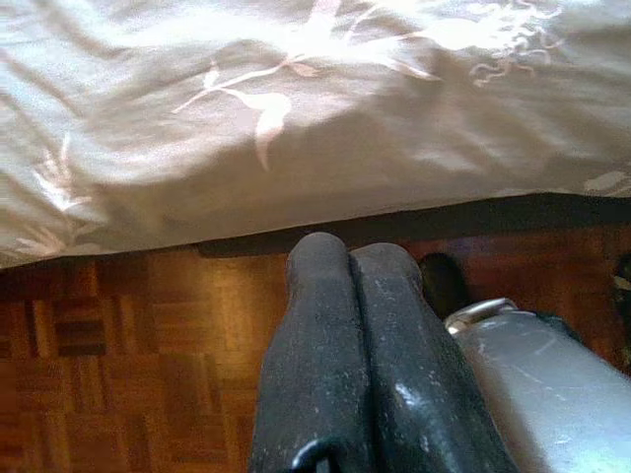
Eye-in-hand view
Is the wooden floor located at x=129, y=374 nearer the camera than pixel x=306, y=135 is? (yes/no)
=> no
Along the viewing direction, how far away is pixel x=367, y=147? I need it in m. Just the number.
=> 0.276
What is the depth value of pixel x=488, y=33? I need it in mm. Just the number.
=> 237
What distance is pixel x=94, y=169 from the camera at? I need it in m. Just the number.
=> 0.320
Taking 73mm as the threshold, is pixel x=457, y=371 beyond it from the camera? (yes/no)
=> no
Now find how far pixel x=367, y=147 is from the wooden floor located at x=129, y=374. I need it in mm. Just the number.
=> 810
